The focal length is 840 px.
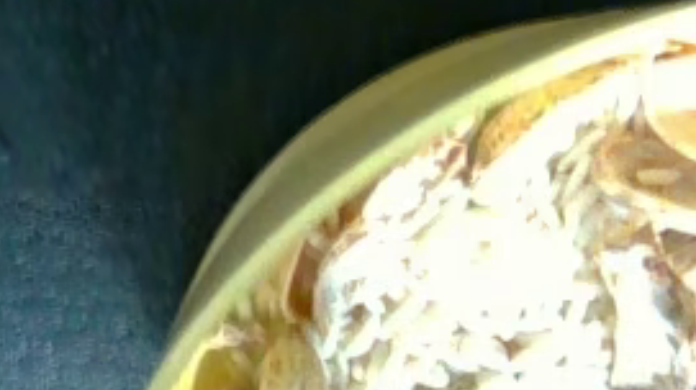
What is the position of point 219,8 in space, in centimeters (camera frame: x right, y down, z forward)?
(-1.6, -2.3, 10.2)

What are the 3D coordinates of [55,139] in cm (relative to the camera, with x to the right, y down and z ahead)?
(-3.8, -0.7, 10.3)

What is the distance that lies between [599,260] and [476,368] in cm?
2.0

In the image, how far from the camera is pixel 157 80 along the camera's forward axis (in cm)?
10.3

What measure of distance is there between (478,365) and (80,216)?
0.055m

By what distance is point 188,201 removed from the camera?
0.362 feet

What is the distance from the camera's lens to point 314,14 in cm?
10.5

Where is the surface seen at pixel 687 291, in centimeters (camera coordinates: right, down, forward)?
(4.2, 1.2, 11.6)

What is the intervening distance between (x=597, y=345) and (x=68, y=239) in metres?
0.070

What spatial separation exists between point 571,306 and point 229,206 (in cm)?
4.5

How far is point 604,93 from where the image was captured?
106mm

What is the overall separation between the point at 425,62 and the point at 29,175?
2.08 inches

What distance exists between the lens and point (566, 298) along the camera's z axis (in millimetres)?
113

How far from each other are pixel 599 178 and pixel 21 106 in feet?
0.237

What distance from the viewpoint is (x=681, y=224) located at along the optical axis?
0.113 metres

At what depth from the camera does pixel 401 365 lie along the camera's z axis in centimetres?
11.0

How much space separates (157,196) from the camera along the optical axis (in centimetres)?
10.9

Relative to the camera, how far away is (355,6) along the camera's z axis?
106mm
